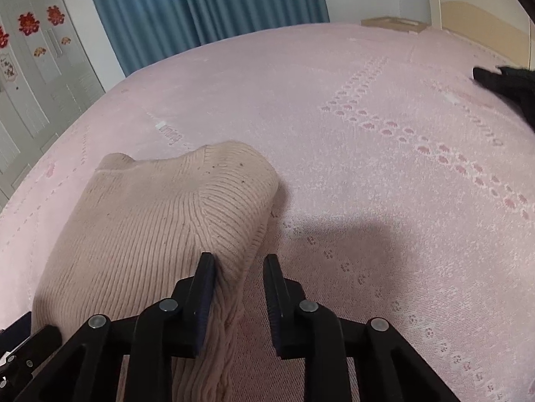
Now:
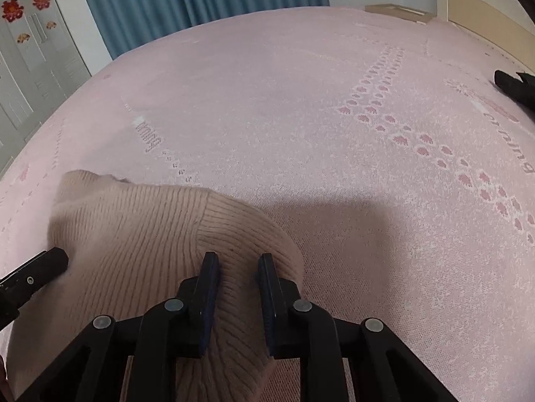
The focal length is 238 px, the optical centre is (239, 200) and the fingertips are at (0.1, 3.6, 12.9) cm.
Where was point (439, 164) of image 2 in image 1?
[400, 140]
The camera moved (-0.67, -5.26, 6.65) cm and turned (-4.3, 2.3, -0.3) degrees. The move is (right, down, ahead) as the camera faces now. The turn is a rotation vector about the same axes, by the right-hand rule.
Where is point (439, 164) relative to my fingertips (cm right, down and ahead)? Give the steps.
Match in image 1: (400, 140)
Lens distortion: too large to triangulate
Estimated depth ≈ 16.1 cm
Right of the camera ≈ 18.5 cm
Down from the camera ≈ -3.3 cm
From the fingertips = (right, down, depth) - fingertips = (18.5, -3.3, 16.1) - (0.1, 3.6, 12.9) = (18.4, -6.9, 3.2) cm
Between the fingers? no
